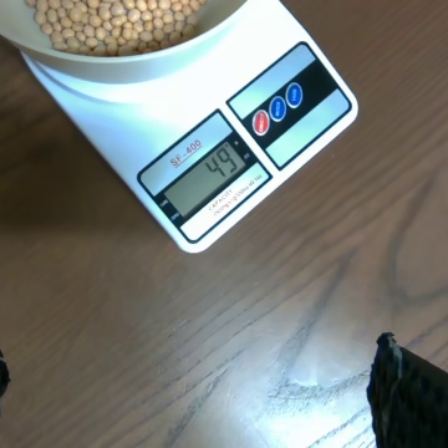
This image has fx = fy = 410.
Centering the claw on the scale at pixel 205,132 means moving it 0.9 cm to the right and 1.2 cm up.
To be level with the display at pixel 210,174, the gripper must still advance 16.9 cm.
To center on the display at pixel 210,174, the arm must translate right.
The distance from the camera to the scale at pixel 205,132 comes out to 25.1 cm.
